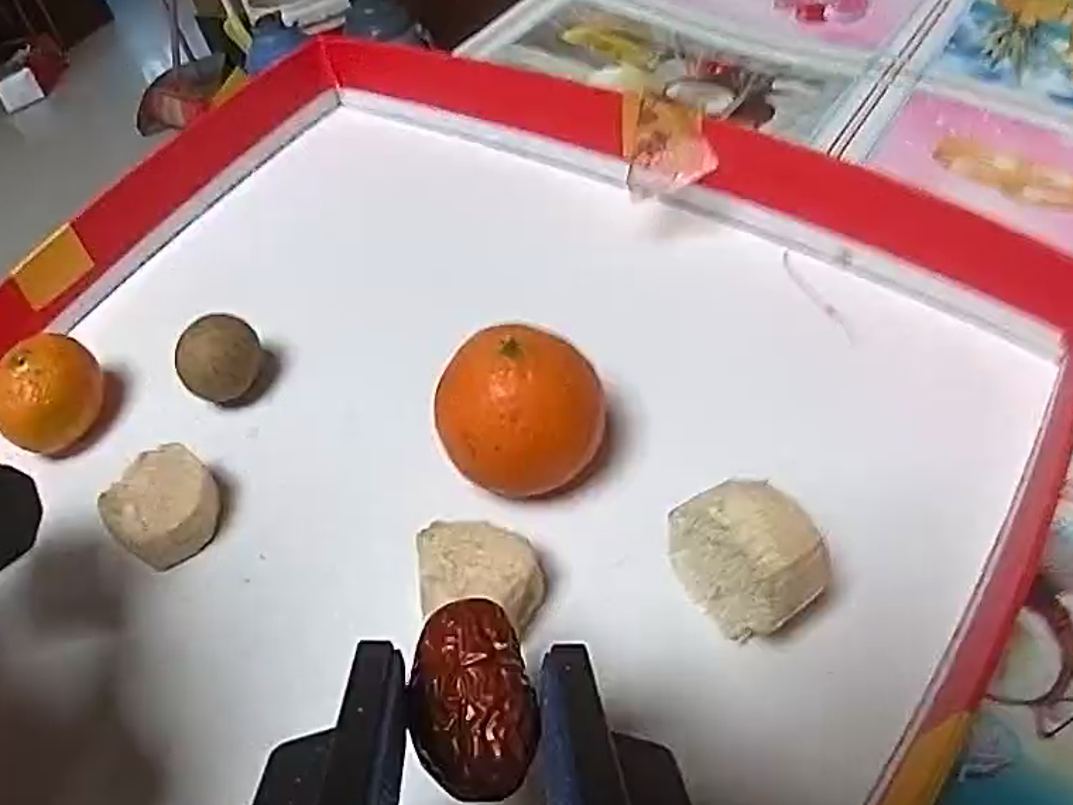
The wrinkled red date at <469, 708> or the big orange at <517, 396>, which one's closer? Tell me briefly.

Should be the wrinkled red date.

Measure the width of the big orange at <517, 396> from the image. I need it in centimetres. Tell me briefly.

3.3 centimeters wide.

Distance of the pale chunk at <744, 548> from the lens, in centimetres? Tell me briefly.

Around 13.4 centimeters.

